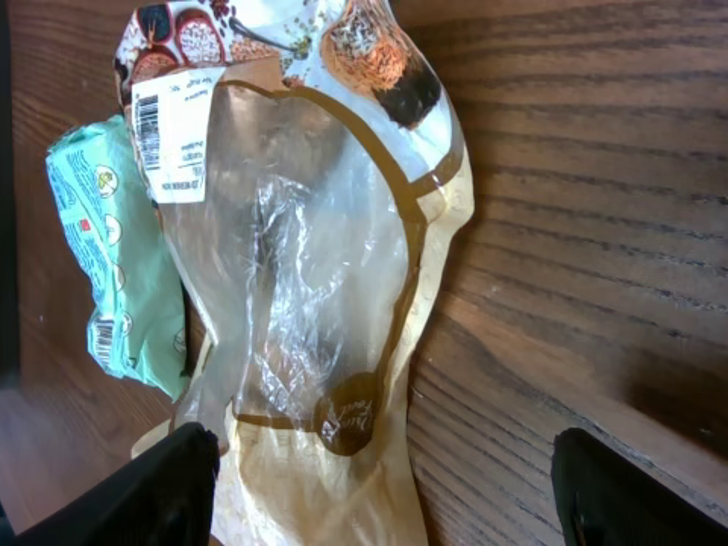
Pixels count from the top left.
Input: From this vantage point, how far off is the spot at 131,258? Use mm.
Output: 204 millimetres
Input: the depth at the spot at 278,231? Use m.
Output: 0.127 metres
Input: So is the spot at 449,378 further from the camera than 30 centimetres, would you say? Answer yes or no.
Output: No
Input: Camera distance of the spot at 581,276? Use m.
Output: 0.107 metres
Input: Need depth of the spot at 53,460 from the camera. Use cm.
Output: 39.0 centimetres
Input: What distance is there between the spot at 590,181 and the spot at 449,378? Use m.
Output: 0.063 metres
